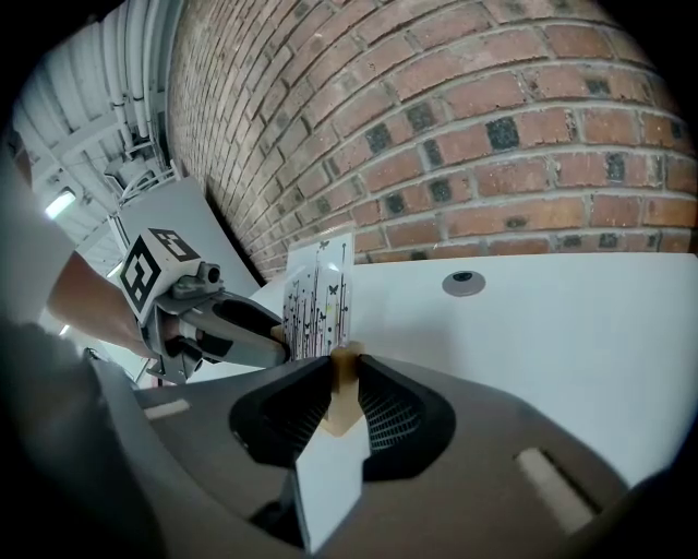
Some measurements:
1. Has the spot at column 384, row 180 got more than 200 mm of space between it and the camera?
yes
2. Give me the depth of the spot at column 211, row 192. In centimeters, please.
82 cm.
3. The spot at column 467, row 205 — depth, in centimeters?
Looks like 21 cm.
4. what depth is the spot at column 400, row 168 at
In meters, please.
The spot at column 400, row 168 sits about 0.24 m away.
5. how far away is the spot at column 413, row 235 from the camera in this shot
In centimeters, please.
I'd say 30 cm.
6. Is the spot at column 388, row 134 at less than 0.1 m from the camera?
no
